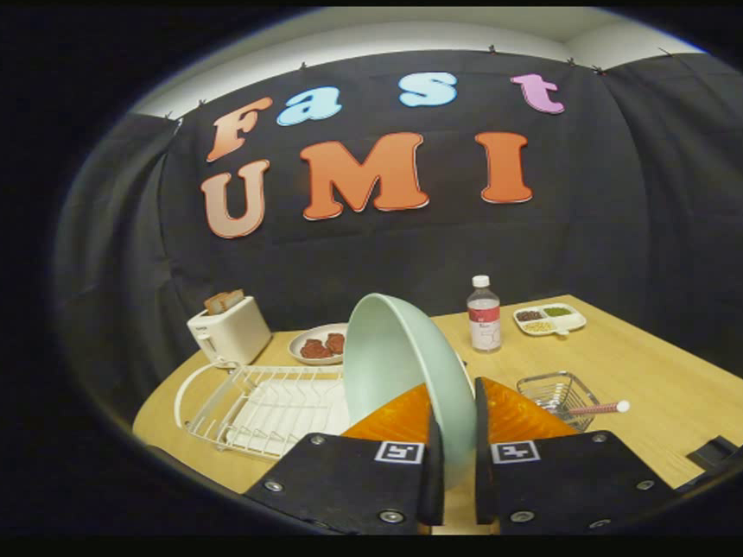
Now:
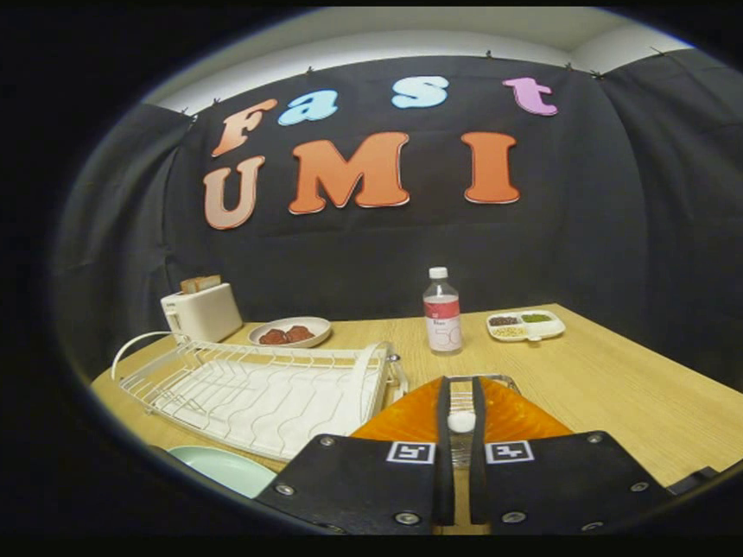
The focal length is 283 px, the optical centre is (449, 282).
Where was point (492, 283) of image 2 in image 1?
[508, 278]
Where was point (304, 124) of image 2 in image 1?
[307, 124]
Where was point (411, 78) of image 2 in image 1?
[417, 74]
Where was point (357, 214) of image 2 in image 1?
[376, 218]
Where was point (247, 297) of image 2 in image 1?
[268, 305]
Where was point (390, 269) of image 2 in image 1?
[413, 271]
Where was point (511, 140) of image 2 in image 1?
[522, 139]
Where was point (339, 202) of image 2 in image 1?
[358, 206]
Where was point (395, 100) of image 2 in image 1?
[403, 98]
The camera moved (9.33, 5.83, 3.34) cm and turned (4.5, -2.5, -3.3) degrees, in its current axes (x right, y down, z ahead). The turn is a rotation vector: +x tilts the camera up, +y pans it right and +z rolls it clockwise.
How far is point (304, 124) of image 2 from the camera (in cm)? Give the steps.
Match in image 1: (307, 124)
Lens distortion: too large to triangulate
Estimated depth: about 64.4 cm
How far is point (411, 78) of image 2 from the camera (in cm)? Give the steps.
Match in image 1: (417, 74)
Lens distortion: too large to triangulate
Estimated depth: about 64.7 cm
